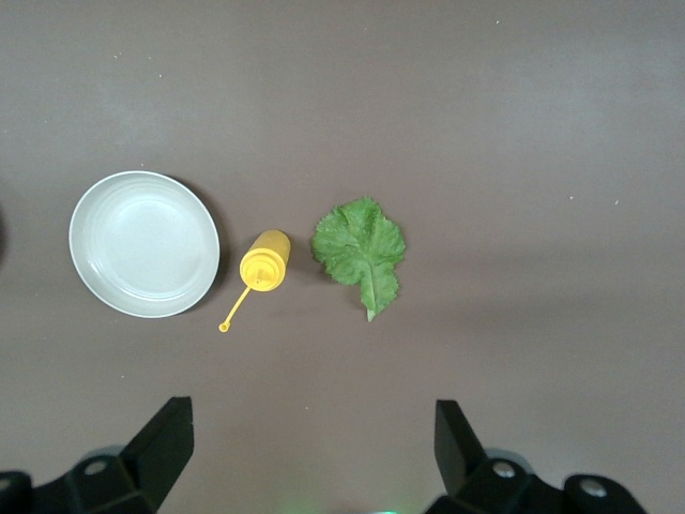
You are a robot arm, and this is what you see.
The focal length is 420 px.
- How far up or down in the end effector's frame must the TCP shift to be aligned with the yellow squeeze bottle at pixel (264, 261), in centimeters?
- up: 2.5 centimeters
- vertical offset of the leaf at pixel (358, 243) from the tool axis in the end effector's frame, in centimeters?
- up: 3.5 centimeters
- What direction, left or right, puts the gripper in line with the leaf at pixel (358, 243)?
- right
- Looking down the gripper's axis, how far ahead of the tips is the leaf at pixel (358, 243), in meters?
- 0.388 meters
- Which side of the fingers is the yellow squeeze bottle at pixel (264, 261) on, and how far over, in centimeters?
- left: 7.0 centimeters
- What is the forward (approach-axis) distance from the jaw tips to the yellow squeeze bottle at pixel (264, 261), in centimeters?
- 27.2 centimeters
